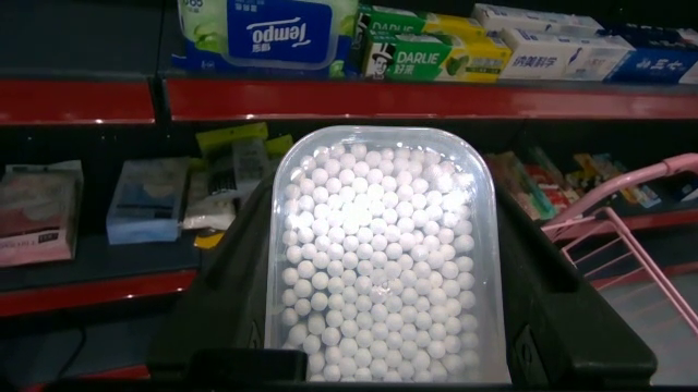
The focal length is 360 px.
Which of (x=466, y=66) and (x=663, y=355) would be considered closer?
(x=466, y=66)

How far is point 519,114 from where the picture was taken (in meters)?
0.49

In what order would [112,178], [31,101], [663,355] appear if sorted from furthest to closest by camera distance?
[663,355] → [112,178] → [31,101]

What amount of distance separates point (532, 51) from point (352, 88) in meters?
0.25

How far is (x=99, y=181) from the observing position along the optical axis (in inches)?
28.70

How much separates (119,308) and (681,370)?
1858mm

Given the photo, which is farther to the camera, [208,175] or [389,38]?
[208,175]

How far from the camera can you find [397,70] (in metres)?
0.41

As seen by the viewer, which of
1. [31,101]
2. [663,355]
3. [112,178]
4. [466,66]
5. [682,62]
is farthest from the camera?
[663,355]

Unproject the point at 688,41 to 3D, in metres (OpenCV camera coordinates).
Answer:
(0.557, -0.249, 0.574)

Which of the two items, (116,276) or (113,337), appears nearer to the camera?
(116,276)

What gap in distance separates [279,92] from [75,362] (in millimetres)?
911

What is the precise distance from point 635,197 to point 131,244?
4.163ft

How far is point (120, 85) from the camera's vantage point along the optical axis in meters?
0.34

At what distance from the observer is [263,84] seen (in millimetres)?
368

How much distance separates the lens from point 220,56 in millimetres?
345

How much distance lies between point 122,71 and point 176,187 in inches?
15.83

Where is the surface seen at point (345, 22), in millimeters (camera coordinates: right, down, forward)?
(2, -170, 349)

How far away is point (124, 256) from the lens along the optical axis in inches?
25.62

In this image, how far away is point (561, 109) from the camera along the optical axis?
0.51 meters

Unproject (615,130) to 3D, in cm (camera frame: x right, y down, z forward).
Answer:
(83.2, -20.1, 108.3)

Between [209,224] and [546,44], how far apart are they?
2.022 feet

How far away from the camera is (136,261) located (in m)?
0.65
